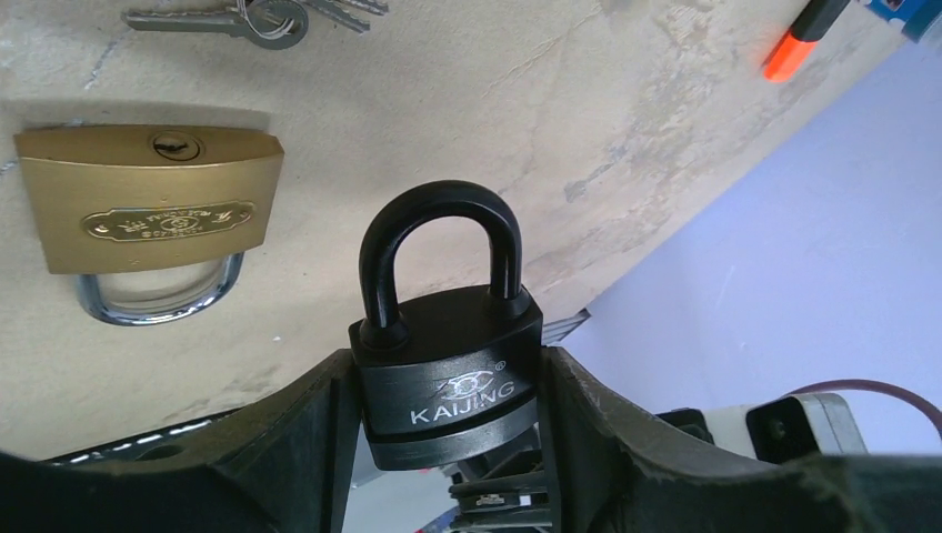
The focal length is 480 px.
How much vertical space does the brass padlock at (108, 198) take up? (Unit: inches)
roughly 0.7 in
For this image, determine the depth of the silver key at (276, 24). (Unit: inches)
roughly 5.4 in
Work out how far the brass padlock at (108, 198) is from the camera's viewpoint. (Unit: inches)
roughly 5.4 in
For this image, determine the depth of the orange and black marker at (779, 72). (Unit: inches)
roughly 13.3 in
